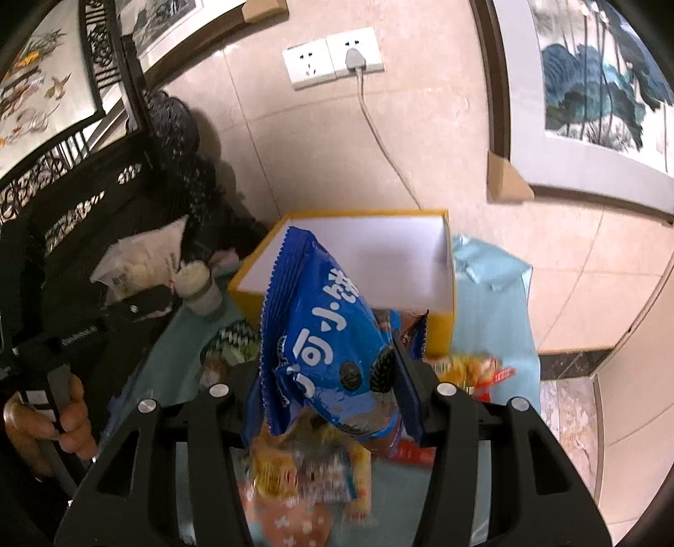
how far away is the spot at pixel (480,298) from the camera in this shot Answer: Approx. 40.2 centimetres.
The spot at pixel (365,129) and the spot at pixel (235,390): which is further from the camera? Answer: The spot at pixel (365,129).
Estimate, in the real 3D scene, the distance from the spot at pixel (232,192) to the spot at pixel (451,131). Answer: Approx. 52.2 centimetres.
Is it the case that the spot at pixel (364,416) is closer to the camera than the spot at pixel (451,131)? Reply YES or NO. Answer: YES.
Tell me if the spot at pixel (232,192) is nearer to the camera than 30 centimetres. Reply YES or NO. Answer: NO.
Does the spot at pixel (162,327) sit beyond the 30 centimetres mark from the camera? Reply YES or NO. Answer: YES.
